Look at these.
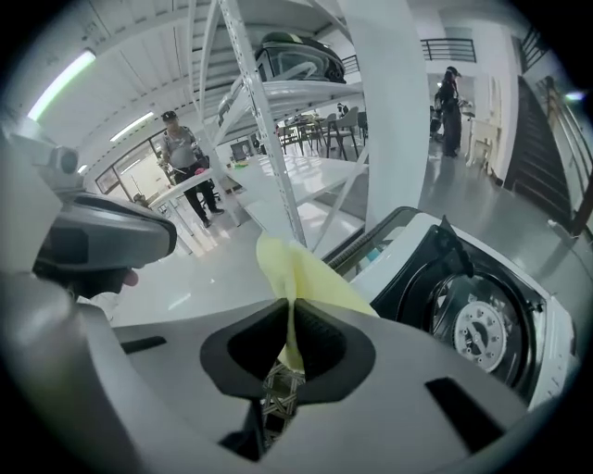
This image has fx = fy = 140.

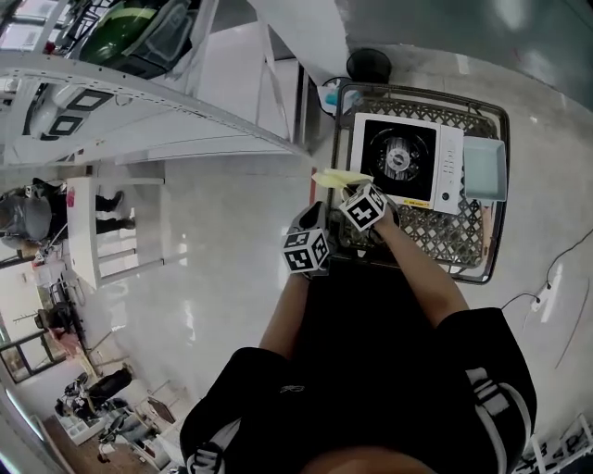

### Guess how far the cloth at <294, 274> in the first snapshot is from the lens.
Approximately 12.4 centimeters

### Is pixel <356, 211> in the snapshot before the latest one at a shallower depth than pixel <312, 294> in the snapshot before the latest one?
No

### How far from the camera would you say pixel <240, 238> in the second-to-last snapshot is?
Approximately 149.2 centimeters

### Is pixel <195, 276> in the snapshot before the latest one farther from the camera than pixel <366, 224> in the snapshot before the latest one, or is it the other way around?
Pixel <195, 276> in the snapshot before the latest one

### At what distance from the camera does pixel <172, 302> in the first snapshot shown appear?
Approximately 101.5 centimeters

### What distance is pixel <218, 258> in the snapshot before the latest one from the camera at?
Approximately 133.9 centimeters

